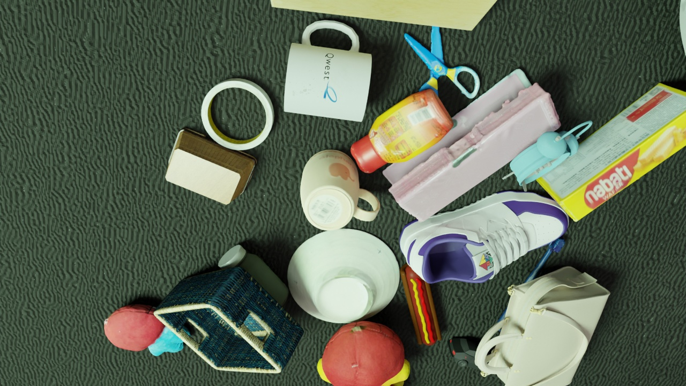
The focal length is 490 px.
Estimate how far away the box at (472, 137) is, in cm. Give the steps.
Opposite edges: (395, 200), (546, 92)
Real size ≈ 25.4 cm
Apparent size = √((546 − 395)² + (200 − 92)²) = 186 px
Distance from the camera = focal length × real size / apparent size = 490 × 25.4 / 186 = 66.9 cm
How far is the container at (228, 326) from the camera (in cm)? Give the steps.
Opposite edges: (181, 280), (281, 370)
Real size ≈ 19.5 cm
Apparent size = √((281 − 181)² + (370 − 280)²) = 135 px
Distance from the camera = focal length × real size / apparent size = 490 × 19.5 / 135 = 70.8 cm
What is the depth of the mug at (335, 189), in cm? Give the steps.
Opposite edges: (336, 150), (336, 229)
Real size ≈ 10.7 cm
Apparent size = 229 − 150 = 79 px
Distance from the camera = focal length × real size / apparent size = 490 × 10.7 / 79 = 66.4 cm
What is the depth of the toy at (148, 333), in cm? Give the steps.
Opposite edges: (103, 327), (183, 343)
Real size ≈ 12.9 cm
Apparent size = √((183 − 103)² + (343 − 327)²) = 82 px
Distance from the camera = focal length × real size / apparent size = 490 × 12.9 / 82 = 77.1 cm
